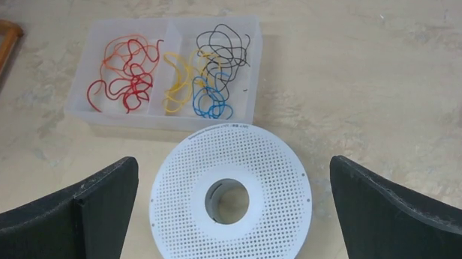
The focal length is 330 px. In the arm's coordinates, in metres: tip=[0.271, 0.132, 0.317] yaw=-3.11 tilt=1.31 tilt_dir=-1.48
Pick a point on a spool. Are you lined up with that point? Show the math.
Spool: at (231, 203)
Going straight down, the gripper lands at: (281, 225)
Error right in the image ≈ -0.071 m
Error up in the image ≈ 0.037 m
Image right, in the arm's axes = (cos(yaw), sin(yaw)) = (cos(-3.11), sin(-3.11)) = (-1.000, -0.032)
Image up, in the arm's axes = (-sin(yaw), cos(yaw)) = (0.032, -1.000)
Move = error right × image right + error up × image up = -0.071 × (-1.000, -0.032) + 0.037 × (0.032, -1.000) = (0.072, -0.035) m
Goal = tip + move = (0.271, 0.132) + (0.072, -0.035) = (0.343, 0.097) m
Distance to move = √(0.072² + (-0.035)²) = 0.080 m
Lined up (within 0.02 m)? 0.080 ≥ 0.02, so no
